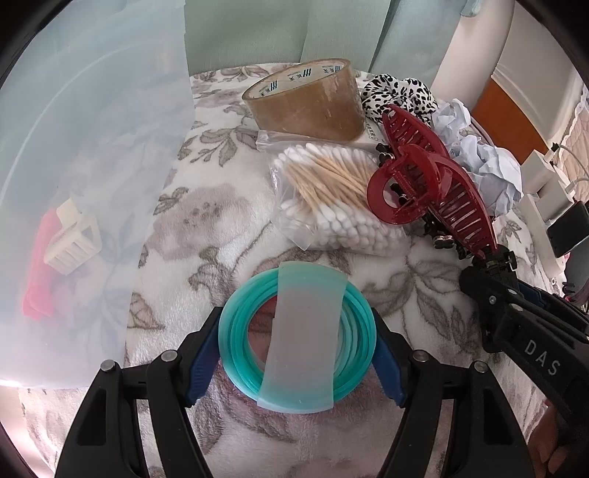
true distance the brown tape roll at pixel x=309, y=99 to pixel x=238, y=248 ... 10 cm.
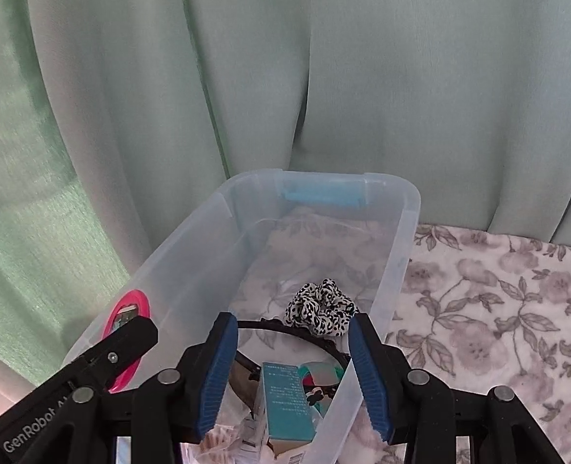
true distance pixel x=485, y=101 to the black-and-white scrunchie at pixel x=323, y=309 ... 30 cm.
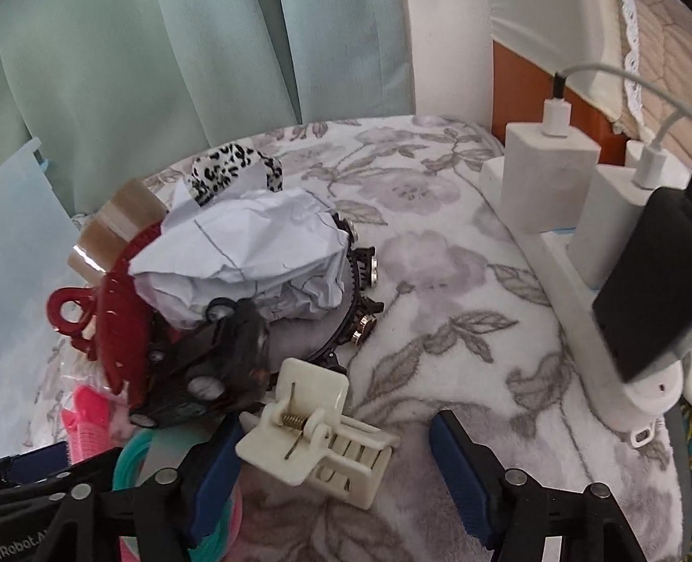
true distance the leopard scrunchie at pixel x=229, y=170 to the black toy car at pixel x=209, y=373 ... 14 cm.
